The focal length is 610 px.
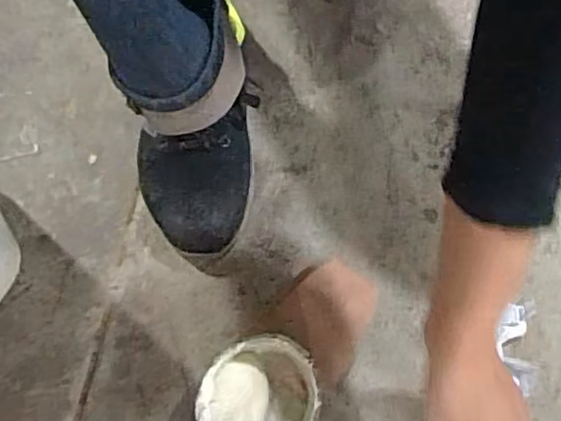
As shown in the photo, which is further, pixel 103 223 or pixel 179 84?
pixel 103 223

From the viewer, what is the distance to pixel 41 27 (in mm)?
589

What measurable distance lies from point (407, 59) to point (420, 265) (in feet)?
0.666

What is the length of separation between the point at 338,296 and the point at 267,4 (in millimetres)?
293

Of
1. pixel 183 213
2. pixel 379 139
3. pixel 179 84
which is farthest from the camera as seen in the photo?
pixel 379 139

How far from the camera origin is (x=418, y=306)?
1.643ft

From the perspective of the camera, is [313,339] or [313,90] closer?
[313,339]

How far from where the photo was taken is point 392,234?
1.710ft

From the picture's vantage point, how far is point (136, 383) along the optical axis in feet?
1.617

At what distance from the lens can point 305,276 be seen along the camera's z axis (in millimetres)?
513

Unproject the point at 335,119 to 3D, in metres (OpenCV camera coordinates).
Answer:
(0.051, -0.086, 0.556)

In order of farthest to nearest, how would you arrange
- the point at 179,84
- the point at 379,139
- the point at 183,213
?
the point at 379,139, the point at 183,213, the point at 179,84

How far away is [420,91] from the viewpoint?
563 mm

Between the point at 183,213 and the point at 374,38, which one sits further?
the point at 374,38

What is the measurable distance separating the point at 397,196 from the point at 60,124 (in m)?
0.309

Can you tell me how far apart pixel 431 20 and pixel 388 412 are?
1.202 ft

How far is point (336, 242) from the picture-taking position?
0.521m

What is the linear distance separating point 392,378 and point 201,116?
10.07 inches

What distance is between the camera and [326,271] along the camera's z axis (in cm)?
51.4

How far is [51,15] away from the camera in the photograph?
1.942 feet

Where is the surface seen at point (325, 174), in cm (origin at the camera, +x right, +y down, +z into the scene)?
(4.1, -3.3, 54.0)

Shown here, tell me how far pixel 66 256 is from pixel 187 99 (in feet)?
0.762

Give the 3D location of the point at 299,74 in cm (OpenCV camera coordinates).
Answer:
(1.8, -13.1, 57.1)
